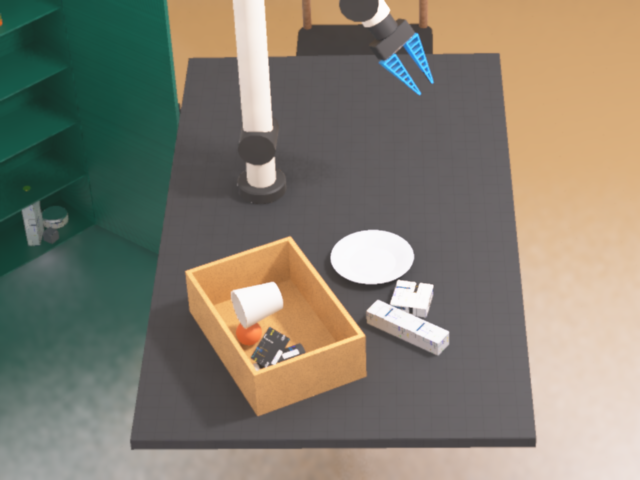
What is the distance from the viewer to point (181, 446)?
3659 mm

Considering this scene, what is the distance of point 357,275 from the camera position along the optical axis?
402.7cm

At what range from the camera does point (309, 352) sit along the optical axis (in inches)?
144.30

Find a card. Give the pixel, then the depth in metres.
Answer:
[270, 348], 3.762 metres

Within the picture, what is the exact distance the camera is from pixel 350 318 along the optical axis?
374.3 cm

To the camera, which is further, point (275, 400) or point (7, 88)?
point (7, 88)

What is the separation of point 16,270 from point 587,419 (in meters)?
1.866

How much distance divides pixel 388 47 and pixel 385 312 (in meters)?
0.615

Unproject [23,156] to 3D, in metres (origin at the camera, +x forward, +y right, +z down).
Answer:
(5.556, -0.951, -0.268)

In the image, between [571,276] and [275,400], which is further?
[571,276]

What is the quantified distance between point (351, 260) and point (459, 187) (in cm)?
38.4

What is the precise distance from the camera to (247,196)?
13.943ft

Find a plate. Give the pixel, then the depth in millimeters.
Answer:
(372, 257), 4078 millimeters

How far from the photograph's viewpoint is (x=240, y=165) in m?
4.381

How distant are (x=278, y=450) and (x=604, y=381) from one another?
3.184 ft

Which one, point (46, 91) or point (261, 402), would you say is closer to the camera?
point (261, 402)

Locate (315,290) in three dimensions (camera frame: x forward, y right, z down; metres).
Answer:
(3.883, -0.010, 0.113)

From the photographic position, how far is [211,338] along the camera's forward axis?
385.4cm

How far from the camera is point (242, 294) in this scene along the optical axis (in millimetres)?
3780
